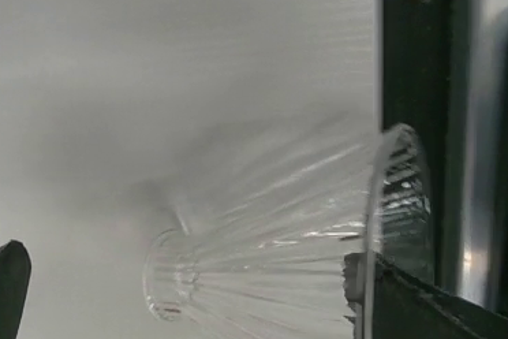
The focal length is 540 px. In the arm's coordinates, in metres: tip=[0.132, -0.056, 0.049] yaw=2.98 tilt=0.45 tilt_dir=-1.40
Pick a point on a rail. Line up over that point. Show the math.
Rail: pixel (417, 53)
Going straight down, the gripper lands at: (205, 187)
Error right in the image ≈ 0.062 m
Error up in the image ≈ 0.050 m
Image right, in the arm's axes = (cos(yaw), sin(yaw)) = (cos(2.98), sin(2.98)) = (-0.987, 0.161)
Image up, in the arm's axes = (-sin(yaw), cos(yaw)) = (-0.161, -0.987)
Move = error right · image right + error up · image up = 0.062 · (-0.987, 0.161) + 0.050 · (-0.161, -0.987) = (-0.069, -0.039) m
Target = tip + move = (0.132, -0.056) + (-0.069, -0.039) = (0.063, -0.095) m
Distance to move = √((-0.069)² + (-0.039)²) = 0.079 m
Already lined up (within 0.02 m)? 0.079 ≥ 0.02, so no
